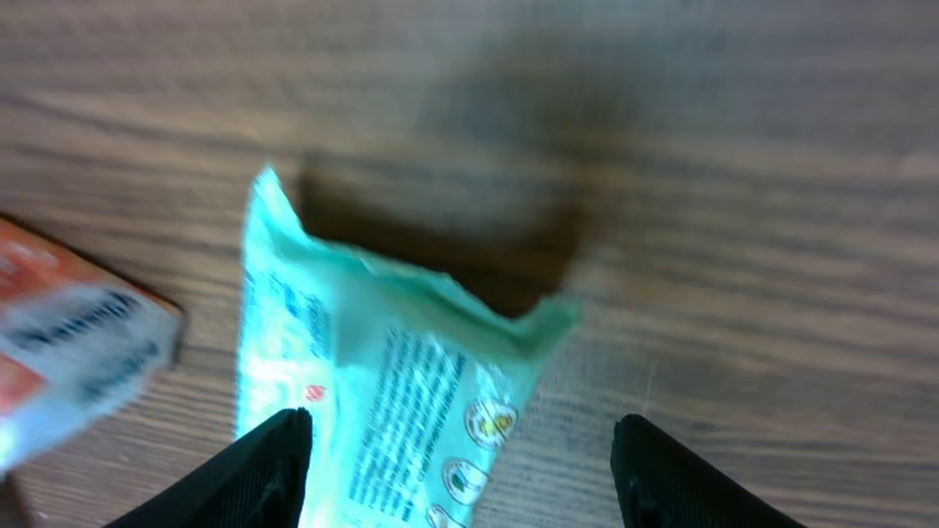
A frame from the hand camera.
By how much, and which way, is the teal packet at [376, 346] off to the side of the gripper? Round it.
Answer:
left: 2 cm
